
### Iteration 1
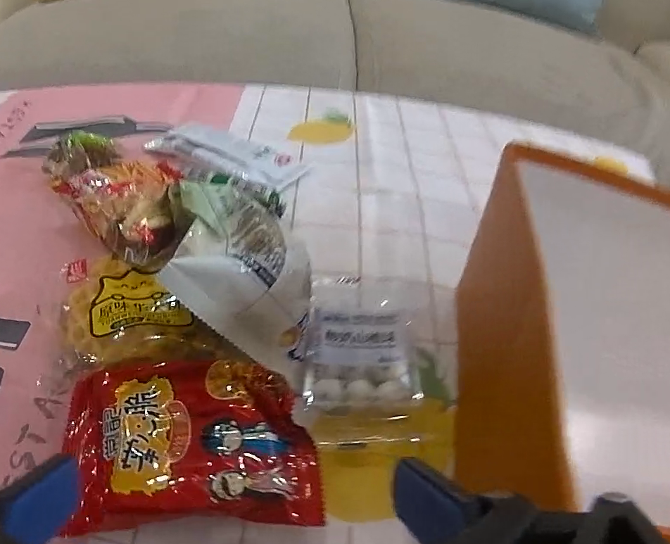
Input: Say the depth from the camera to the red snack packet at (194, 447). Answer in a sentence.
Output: The red snack packet at (194, 447) has a depth from the camera of 220 millimetres.

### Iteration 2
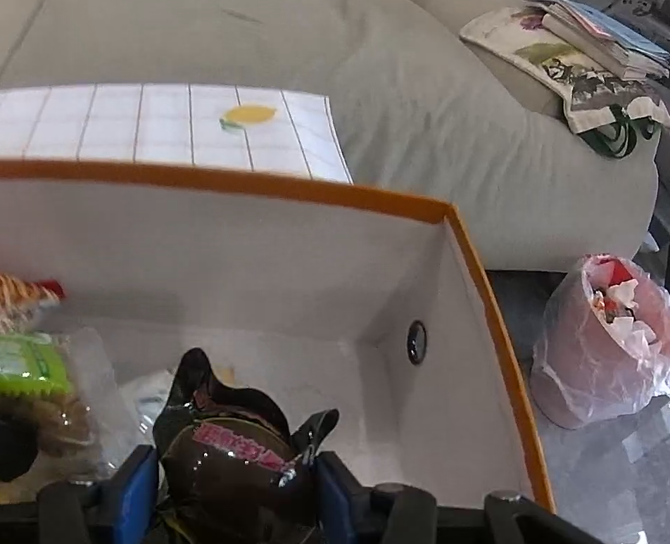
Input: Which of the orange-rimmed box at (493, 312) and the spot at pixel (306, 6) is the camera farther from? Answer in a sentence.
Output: Of the orange-rimmed box at (493, 312) and the spot at pixel (306, 6), the one farther from the camera is the spot at pixel (306, 6).
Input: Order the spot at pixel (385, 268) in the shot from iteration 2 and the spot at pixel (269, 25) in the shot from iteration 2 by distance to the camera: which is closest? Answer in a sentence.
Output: Comparing the spot at pixel (385, 268) in the shot from iteration 2 and the spot at pixel (269, 25) in the shot from iteration 2, the smaller distance from the camera belongs to the spot at pixel (385, 268) in the shot from iteration 2.
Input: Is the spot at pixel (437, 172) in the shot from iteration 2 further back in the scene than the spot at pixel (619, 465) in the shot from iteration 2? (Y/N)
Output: N
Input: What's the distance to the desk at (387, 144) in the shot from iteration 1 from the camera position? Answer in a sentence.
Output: The depth at the desk at (387, 144) in the shot from iteration 1 is 494 millimetres.
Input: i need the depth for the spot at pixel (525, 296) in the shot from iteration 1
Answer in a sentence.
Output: Along the camera's viewing axis, the spot at pixel (525, 296) in the shot from iteration 1 is 209 millimetres out.
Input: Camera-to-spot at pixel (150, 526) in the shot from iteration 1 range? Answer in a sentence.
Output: From where the picture was taken, the spot at pixel (150, 526) in the shot from iteration 1 is about 212 millimetres away.
